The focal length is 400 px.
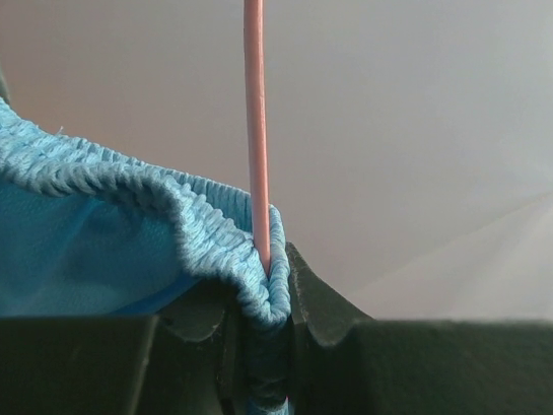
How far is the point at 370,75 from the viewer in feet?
2.02

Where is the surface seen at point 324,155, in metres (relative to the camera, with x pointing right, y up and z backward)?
(0.082, 0.090, -0.691)

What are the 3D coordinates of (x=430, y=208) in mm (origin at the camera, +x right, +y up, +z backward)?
(322, -2, -834)

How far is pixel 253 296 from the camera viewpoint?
3.76 inches

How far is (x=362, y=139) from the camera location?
686 mm

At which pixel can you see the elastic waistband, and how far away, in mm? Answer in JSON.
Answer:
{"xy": [136, 181], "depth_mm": 123}

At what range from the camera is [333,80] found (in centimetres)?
60.8

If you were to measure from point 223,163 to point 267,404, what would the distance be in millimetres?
578

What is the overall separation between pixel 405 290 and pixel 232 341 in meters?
0.89

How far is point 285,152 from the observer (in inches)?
26.37

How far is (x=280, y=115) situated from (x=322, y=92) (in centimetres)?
7.3

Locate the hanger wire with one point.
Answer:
(256, 108)

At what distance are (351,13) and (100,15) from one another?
0.33m

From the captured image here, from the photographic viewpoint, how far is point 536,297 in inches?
29.87

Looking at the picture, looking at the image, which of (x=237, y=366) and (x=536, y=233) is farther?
(x=536, y=233)

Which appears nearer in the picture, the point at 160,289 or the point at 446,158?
the point at 160,289

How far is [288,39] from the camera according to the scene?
55.5cm

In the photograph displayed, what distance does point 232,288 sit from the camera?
0.10m

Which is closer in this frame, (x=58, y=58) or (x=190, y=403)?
(x=190, y=403)
